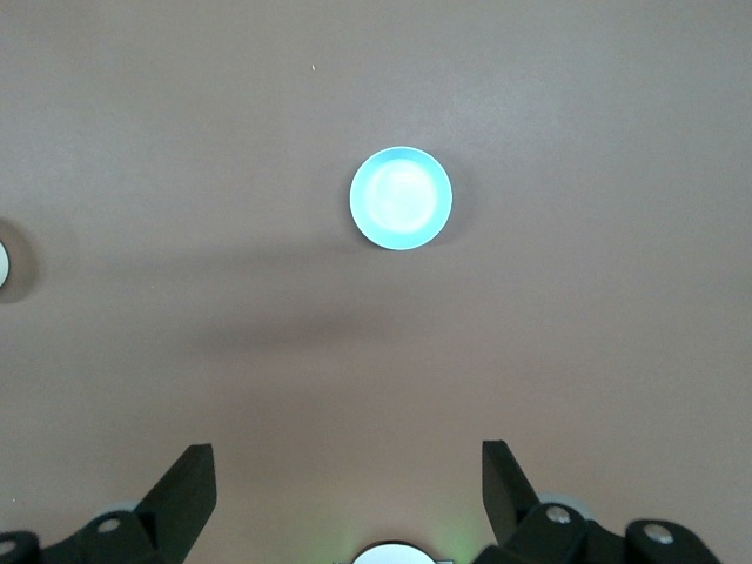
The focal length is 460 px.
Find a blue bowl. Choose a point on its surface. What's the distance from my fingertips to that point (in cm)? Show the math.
Where the fingertips would meet: pixel (349, 449), depth ≈ 16.4 cm
Blue bowl: pixel (401, 190), depth ≈ 55.8 cm
Forward = object depth − fingertip depth = 55.8 − 16.4 = 39.4 cm
Right of the fingertips ≈ 3.8 cm
Down from the fingertips ≈ -17.4 cm
Total distance = √(forward² + right² + down²) = √(39.4² + 3.8² + (-17.4)²) = 43.2 cm
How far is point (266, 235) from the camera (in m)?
0.590
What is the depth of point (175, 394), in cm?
65.0
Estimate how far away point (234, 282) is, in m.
0.607
